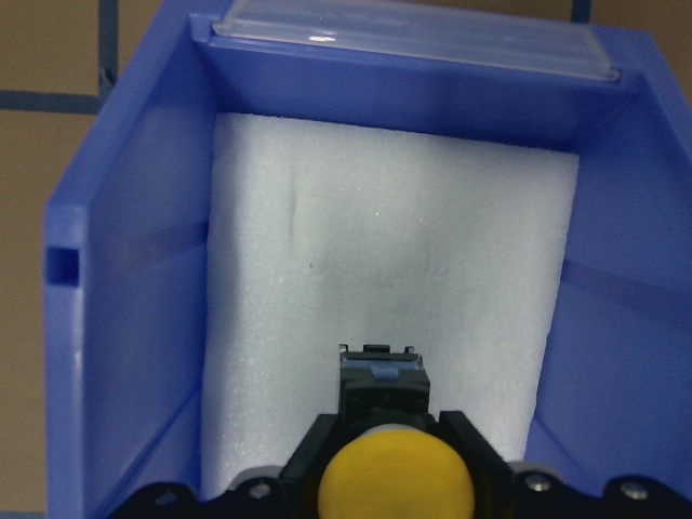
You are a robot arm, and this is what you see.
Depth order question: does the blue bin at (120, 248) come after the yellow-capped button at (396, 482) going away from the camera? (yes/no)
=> Yes
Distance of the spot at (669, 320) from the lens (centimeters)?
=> Somewhere near 17.0 cm.
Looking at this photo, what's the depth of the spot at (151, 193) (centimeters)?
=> Estimated at 17.2 cm.
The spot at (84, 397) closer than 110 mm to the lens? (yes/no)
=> No
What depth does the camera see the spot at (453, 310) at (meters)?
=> The camera is 0.246 m from the spot at (453, 310).
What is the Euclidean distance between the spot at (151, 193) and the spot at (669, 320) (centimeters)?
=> Straight line: 18.0 cm.
